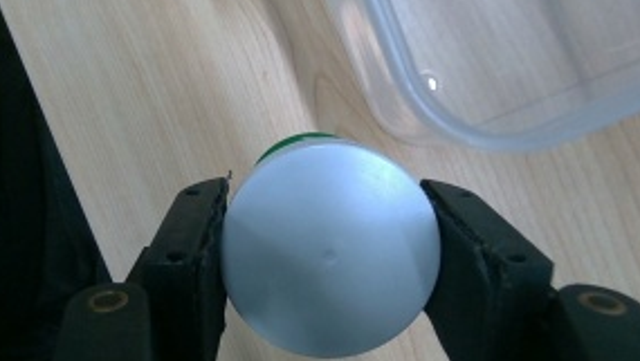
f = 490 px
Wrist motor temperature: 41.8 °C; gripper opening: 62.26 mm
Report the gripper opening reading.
The gripper opening is 62.26 mm.
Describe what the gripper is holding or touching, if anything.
The gripper is holding a round object with a smooth silvery-white top and a bit of green showing at its side.
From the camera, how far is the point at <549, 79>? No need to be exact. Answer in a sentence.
As far as I can tell, the point at <549, 79> is 24 cm from the camera.
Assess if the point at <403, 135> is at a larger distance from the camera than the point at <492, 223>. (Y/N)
Y
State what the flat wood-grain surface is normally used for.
Putting things on
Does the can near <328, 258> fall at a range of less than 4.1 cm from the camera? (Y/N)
N
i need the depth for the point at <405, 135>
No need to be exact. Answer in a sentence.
From the lens, the point at <405, 135> is about 24 cm away.
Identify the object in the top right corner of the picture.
It is a clear plastic container.
